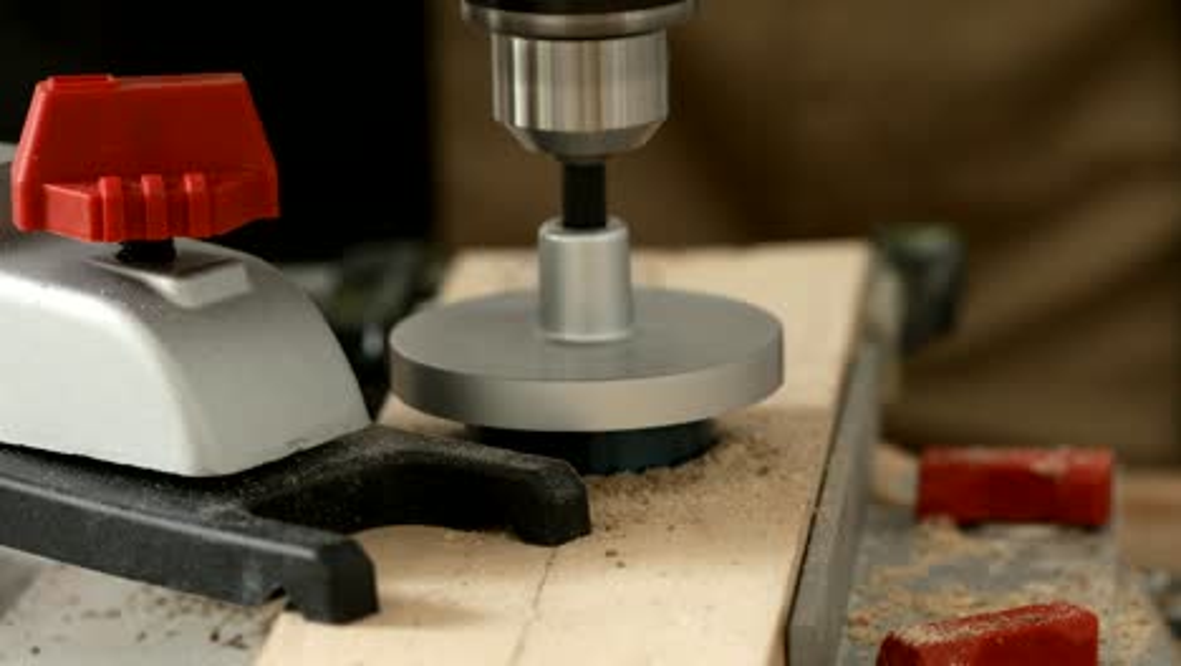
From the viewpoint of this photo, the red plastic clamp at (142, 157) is 69.4 centimeters away.
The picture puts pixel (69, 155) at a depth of 69.0 centimeters.
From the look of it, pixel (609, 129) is 74.2 centimeters from the camera.
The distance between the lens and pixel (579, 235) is 76.4 centimeters.
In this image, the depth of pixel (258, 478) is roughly 70.9 centimeters.
